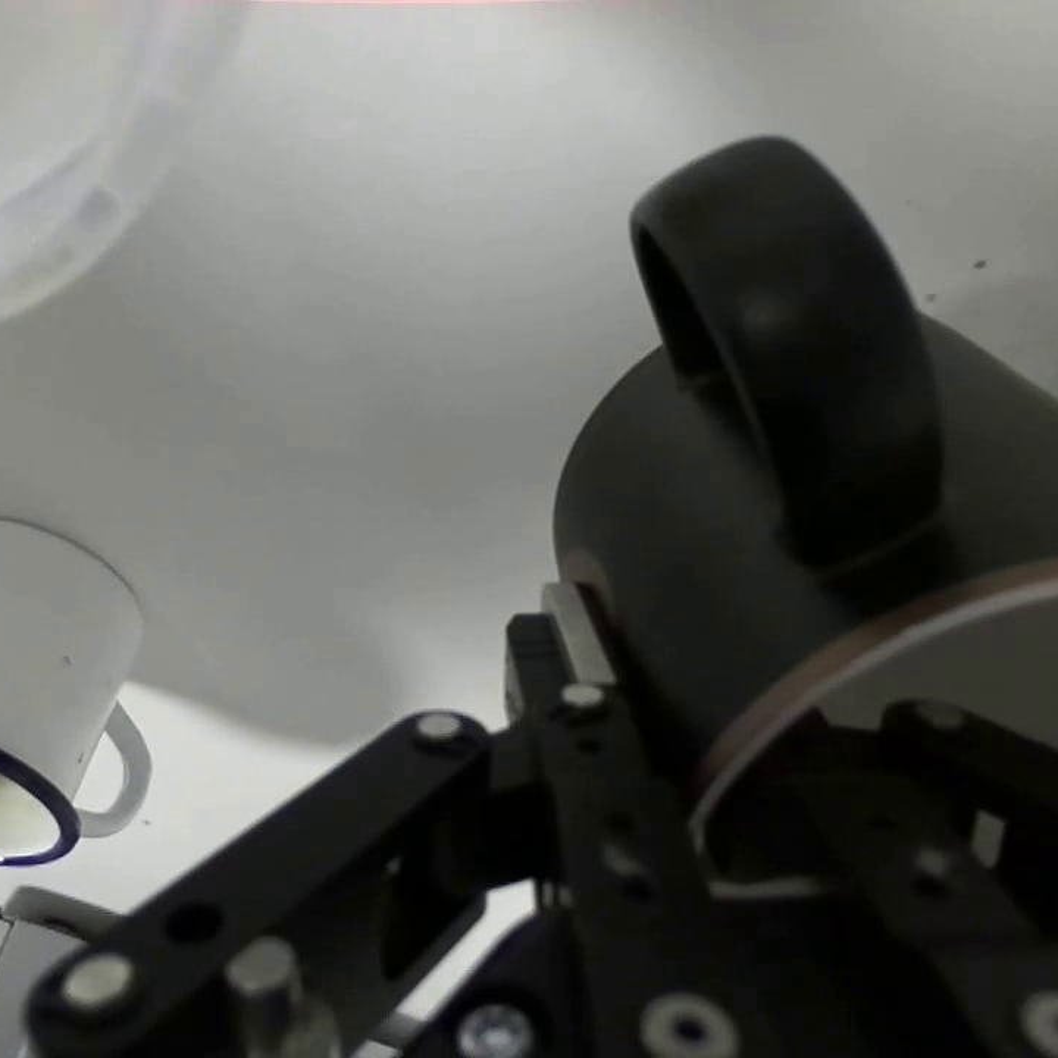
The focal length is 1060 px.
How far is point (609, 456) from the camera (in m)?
0.162
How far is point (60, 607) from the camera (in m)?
0.321
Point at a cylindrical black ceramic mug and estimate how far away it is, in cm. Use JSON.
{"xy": [861, 534], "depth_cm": 11.6}
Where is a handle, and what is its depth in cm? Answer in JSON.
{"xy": [783, 313], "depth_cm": 10.9}
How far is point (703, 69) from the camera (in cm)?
19.9
